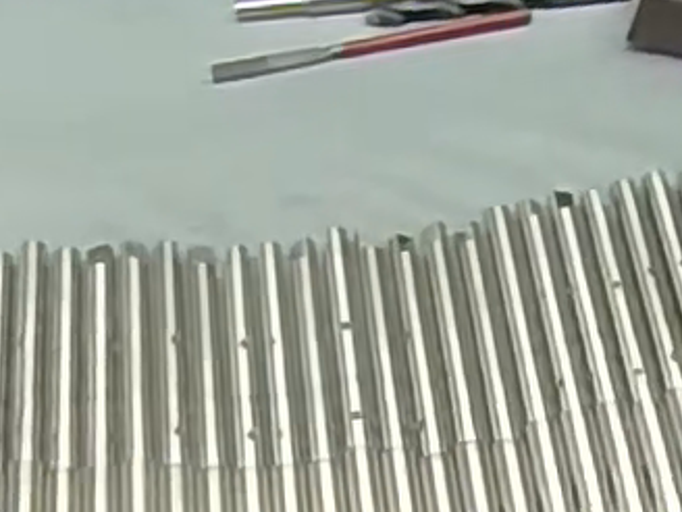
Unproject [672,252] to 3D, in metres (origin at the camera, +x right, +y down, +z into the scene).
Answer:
(0.098, -0.001, 0.361)

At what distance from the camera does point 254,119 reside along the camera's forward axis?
0.394 meters

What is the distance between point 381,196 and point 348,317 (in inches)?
1.78

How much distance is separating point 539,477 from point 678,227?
0.093 meters

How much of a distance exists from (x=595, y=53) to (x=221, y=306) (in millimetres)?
152

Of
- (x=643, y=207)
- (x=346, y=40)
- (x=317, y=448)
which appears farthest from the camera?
(x=346, y=40)

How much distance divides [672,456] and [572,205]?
0.086 m

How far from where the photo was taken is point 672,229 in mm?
366

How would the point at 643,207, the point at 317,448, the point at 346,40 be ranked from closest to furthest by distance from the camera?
the point at 317,448
the point at 643,207
the point at 346,40

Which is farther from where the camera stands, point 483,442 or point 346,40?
point 346,40

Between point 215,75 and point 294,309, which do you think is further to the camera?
point 215,75

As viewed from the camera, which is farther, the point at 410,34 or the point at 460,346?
the point at 410,34

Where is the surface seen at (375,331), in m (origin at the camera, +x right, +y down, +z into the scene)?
(0.010, 0.022, 0.349)

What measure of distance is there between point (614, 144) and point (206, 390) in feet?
0.492

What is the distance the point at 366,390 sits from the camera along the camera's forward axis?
0.337 meters

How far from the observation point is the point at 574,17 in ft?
1.353

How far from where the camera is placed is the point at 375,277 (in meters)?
0.359

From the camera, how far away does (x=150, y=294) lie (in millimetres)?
358

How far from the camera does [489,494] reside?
0.321m

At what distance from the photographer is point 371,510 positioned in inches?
12.52

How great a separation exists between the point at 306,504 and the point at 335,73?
5.95 inches

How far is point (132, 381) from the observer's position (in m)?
0.342

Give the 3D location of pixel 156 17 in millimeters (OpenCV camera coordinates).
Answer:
(-62, -80, 418)
